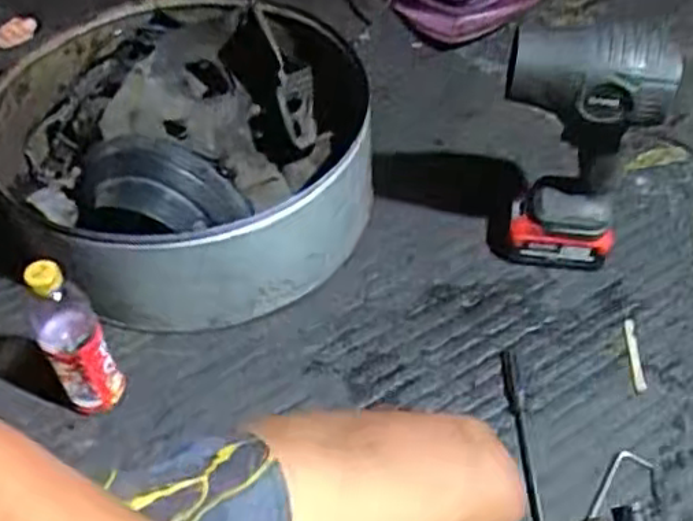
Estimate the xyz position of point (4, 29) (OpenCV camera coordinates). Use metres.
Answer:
(-0.498, -0.336, 1.187)

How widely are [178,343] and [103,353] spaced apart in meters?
0.097

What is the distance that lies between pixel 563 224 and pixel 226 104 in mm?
400

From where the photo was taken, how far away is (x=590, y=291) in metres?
0.888

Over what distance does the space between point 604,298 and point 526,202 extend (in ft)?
0.448

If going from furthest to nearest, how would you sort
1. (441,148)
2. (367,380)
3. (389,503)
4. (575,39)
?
(441,148)
(367,380)
(575,39)
(389,503)

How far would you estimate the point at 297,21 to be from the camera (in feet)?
3.342

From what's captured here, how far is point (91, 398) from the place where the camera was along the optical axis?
79.3cm

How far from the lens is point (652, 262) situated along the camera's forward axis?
920mm

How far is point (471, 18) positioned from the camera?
3.947ft

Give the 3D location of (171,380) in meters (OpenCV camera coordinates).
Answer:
(-0.184, 0.126, 0.855)

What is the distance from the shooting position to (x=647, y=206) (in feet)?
3.183

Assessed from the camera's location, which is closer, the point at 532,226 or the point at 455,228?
the point at 532,226

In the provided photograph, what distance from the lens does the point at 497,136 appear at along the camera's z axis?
104.7 centimetres

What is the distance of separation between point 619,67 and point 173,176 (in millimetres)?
433

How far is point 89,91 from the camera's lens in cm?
104.1

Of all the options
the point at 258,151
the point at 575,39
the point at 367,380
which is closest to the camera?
the point at 575,39

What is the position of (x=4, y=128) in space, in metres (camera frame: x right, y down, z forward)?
(-0.435, -0.168, 1.037)

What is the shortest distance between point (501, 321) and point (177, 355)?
13.81 inches

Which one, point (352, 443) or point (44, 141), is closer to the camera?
point (352, 443)

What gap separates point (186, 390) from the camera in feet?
2.785

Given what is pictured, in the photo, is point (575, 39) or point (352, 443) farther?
point (575, 39)

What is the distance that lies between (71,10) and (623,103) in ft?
3.096
